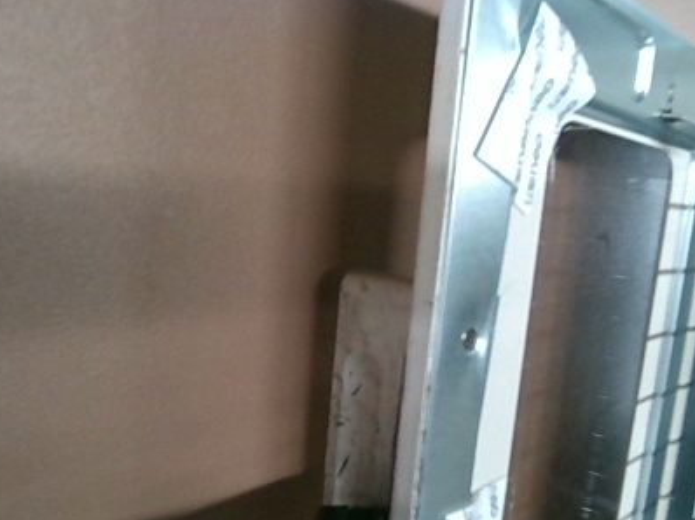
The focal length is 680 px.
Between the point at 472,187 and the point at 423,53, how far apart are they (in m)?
0.07

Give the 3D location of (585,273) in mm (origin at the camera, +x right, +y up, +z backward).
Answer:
(82, -5, -225)

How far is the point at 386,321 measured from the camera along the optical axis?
0.507 feet

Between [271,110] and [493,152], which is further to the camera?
[271,110]

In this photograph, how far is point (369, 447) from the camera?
0.506 ft

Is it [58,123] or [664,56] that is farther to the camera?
[664,56]

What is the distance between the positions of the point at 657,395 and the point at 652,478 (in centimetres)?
3.5

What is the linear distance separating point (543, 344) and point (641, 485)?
74 mm

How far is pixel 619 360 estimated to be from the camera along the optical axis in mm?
228

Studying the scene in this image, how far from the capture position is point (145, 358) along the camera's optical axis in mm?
144

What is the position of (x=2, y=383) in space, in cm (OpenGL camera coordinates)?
(-6.2, -2.3, -12.6)

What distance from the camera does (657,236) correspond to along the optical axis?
222mm

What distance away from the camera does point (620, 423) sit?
0.756 ft

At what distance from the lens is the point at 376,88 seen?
0.584ft

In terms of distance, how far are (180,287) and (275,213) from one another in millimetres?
29

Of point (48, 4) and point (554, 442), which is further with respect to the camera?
point (554, 442)

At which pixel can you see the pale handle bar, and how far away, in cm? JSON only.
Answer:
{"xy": [357, 390], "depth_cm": 15.7}

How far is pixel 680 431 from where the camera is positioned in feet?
0.84
